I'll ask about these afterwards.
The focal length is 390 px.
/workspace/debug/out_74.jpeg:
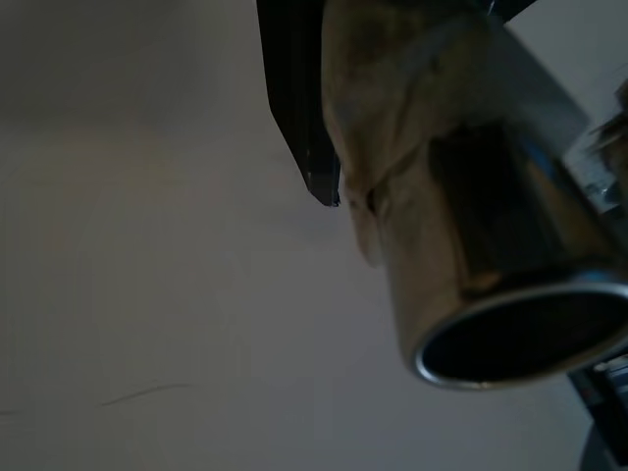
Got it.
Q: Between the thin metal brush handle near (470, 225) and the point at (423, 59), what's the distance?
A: Around 30 millimetres, point to point.
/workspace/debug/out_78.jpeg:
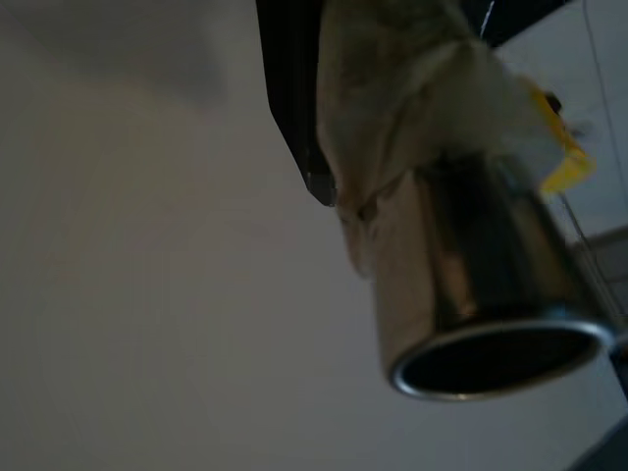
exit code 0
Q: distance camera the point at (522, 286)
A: It's 49 millimetres away.
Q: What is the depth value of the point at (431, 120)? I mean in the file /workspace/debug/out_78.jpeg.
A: The camera is 61 millimetres from the point at (431, 120).
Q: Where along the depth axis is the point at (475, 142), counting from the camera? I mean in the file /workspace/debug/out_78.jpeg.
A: I'd say 58 millimetres.
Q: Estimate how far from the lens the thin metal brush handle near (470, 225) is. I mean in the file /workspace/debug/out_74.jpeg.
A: 56 millimetres or so.
